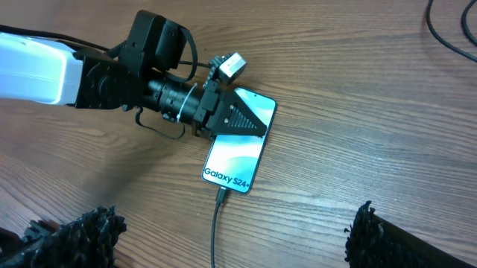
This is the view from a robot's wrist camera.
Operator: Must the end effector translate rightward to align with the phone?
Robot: No.
